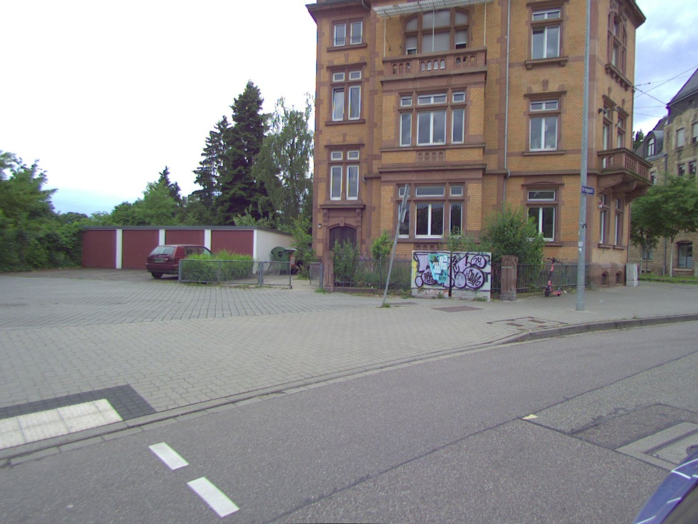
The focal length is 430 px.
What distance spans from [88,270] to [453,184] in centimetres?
1871

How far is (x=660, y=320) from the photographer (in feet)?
35.0

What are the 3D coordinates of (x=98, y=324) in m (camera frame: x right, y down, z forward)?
(-4.39, 1.06, 7.49)

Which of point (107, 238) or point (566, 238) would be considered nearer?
point (566, 238)

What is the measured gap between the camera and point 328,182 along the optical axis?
2099 cm

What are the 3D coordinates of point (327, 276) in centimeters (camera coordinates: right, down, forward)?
(-72, 47, 1455)

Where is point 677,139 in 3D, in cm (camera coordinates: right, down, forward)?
(3261, -1172, 4380)

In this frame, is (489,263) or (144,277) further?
(144,277)

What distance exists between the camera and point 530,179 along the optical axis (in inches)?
752

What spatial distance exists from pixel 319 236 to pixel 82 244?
569 inches

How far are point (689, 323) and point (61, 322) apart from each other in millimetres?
13448

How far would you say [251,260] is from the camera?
19929 millimetres

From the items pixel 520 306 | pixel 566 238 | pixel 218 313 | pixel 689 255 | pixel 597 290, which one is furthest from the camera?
pixel 689 255

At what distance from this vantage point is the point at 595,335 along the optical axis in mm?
8704

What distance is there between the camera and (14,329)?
6965 millimetres

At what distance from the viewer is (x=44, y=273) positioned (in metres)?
20.9

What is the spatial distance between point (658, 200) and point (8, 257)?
126 ft

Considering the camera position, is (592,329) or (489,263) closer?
(592,329)

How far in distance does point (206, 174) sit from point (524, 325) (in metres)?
60.1

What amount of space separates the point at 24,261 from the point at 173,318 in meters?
18.0

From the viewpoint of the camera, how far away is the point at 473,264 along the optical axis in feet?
42.5

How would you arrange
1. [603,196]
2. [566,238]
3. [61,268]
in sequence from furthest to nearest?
[61,268] > [603,196] > [566,238]

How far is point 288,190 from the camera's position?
36918 millimetres
